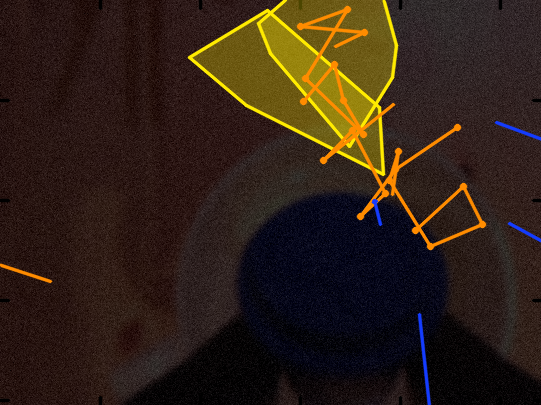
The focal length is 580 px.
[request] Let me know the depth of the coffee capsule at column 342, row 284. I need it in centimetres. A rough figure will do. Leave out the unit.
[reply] 9
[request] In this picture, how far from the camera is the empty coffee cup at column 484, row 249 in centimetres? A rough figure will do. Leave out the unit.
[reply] 14
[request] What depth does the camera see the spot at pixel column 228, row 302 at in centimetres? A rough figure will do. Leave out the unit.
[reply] 16
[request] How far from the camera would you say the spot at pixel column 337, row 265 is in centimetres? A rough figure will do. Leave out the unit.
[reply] 9
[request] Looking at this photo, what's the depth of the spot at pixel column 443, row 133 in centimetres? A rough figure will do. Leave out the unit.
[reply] 22
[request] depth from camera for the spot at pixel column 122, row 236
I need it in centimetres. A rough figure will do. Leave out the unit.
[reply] 22
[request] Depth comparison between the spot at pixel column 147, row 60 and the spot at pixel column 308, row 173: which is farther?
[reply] spot at pixel column 147, row 60
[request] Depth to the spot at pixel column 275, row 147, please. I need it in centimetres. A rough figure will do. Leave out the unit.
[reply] 14
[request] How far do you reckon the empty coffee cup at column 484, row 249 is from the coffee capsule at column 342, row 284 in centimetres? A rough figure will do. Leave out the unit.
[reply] 7
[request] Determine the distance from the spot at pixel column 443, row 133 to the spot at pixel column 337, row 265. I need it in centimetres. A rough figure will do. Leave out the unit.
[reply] 14
